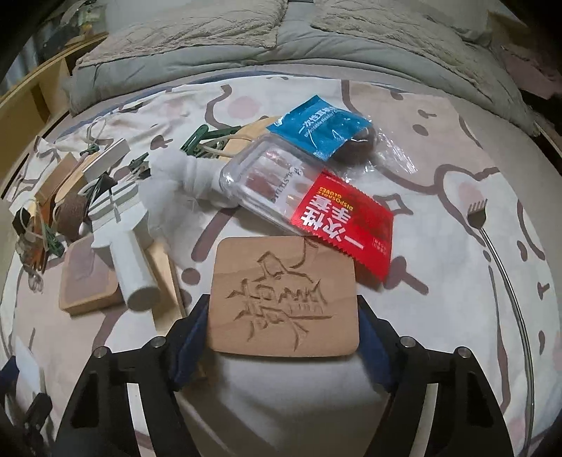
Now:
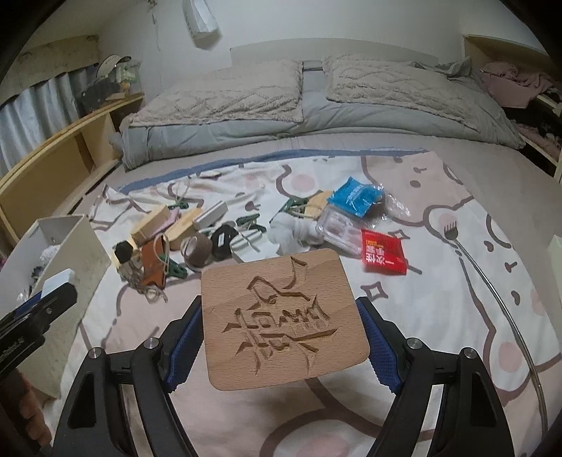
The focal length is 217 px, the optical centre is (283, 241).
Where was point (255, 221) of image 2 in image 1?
[146, 166]
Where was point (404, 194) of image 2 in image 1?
[405, 139]
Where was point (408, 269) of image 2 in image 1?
[402, 279]
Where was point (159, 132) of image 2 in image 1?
[107, 68]
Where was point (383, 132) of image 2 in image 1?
[377, 71]
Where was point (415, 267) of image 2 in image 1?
[417, 278]
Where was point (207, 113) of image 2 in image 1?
[161, 42]
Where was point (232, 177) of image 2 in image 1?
[152, 106]
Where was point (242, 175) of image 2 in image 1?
[164, 102]
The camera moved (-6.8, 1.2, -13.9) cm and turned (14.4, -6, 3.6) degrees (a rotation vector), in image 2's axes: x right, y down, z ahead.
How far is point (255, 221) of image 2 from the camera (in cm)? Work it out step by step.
In image 1: (146, 166)
Lens distortion: too large to triangulate
Estimated depth ≈ 32.4 cm
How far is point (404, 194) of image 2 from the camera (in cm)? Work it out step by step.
In image 1: (405, 139)
Lens distortion: too large to triangulate
Estimated depth ≈ 35.0 cm
